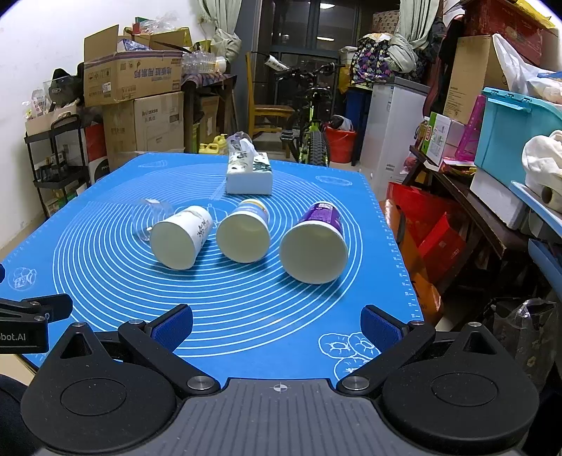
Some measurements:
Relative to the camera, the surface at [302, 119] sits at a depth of 155.9 cm.
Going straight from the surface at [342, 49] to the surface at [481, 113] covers 219.8 cm.
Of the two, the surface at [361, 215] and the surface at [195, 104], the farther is the surface at [195, 104].
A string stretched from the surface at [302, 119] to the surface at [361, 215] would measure 131.6 cm.
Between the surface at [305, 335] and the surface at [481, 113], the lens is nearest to the surface at [305, 335].
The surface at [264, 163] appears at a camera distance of 51.4 cm.
